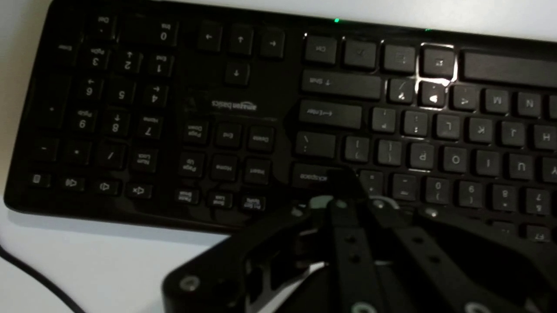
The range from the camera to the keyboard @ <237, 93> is 0.189m.
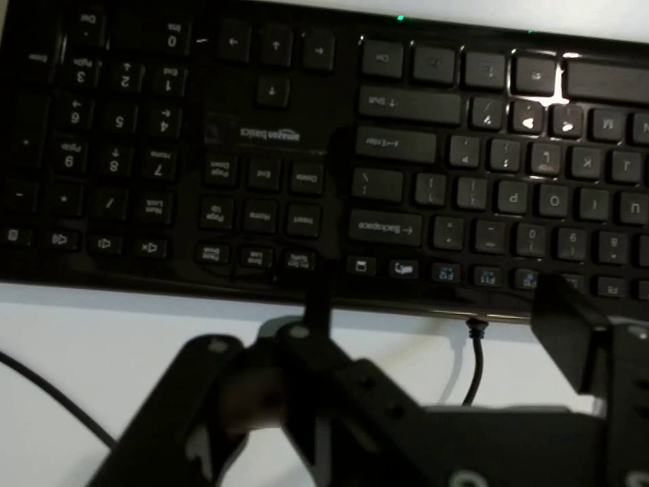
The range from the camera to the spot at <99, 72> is 0.222m.
